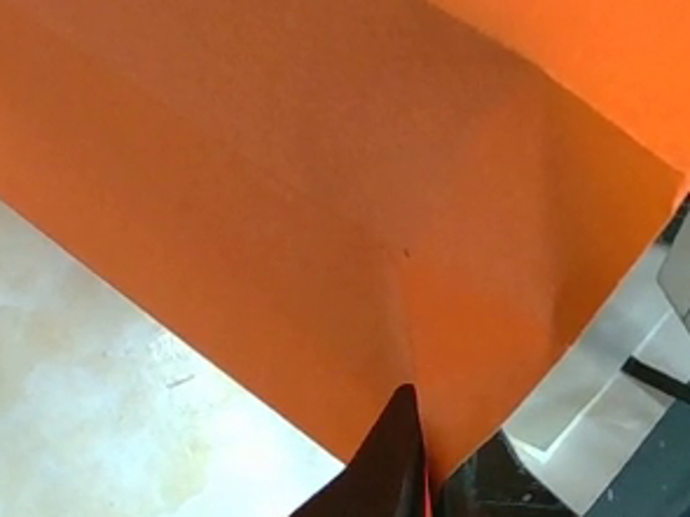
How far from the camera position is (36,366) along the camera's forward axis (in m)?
0.310

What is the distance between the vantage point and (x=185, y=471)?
1.092 feet

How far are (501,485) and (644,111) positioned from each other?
0.141 ft

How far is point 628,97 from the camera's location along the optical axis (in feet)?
0.253

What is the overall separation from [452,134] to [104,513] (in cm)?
25.8

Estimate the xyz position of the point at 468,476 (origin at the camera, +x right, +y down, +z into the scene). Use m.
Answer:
(0.013, 0.023, 0.106)

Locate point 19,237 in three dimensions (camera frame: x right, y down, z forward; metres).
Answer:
(-0.095, -0.006, 0.309)

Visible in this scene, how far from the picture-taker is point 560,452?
0.413 metres

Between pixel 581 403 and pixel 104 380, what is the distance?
0.201m

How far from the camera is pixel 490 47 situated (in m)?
0.080

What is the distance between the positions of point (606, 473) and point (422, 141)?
367 mm

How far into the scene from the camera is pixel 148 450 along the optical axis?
1.072 feet

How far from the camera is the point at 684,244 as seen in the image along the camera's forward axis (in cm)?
15.5

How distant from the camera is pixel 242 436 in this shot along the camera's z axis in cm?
34.4

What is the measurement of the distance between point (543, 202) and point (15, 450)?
254 millimetres

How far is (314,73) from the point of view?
10.0cm

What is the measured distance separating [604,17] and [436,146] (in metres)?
0.020

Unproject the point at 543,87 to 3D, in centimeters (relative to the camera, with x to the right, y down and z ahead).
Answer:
(1.6, -1.3, 7.9)
